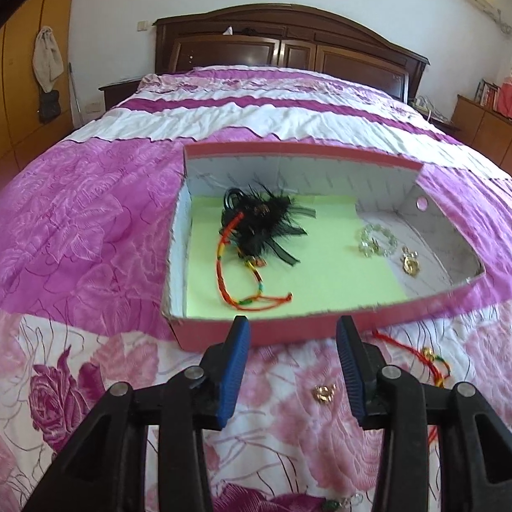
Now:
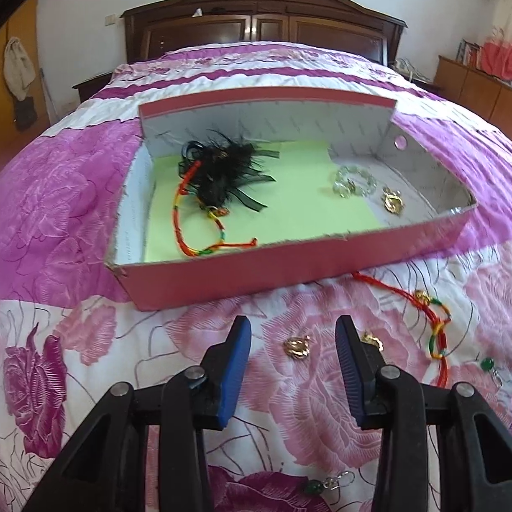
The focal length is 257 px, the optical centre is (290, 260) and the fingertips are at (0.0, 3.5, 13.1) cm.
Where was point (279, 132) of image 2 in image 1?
[313, 186]
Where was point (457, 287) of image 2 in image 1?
[459, 345]
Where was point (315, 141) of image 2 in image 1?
[344, 196]
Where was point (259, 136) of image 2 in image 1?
[295, 187]
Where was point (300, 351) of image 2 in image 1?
[325, 397]
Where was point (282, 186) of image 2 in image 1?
[313, 240]
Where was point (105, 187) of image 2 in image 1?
[140, 215]
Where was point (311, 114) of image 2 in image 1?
[345, 172]
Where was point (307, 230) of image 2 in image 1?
[335, 288]
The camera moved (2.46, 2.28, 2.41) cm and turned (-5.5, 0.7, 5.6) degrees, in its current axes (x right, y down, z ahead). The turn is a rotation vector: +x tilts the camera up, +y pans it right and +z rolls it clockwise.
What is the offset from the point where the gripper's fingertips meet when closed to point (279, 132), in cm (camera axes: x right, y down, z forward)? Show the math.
In image 1: (313, 186)
Lens distortion: too large to triangulate
Depth by eye ≈ 24.4 cm
Right of the camera ≈ -1.1 cm
Down from the camera ≈ -13.3 cm
Offset = (right, down, depth) - fingertips = (-1.1, -13.3, 24.4) - (0.0, 3.5, 13.1) = (-1.1, -16.8, 11.3) cm
Between the fingers? no
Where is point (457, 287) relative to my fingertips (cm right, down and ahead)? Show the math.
In image 1: (459, 345)
Lens distortion: too large to triangulate
Depth by eye ≈ 17.7 cm
Right of the camera ≈ 13.7 cm
Down from the camera ≈ 2.2 cm
Offset = (right, down, depth) - fingertips = (13.7, 2.2, 17.7) - (0.0, 3.5, 13.1) = (13.7, -1.3, 4.6) cm
Between the fingers? no
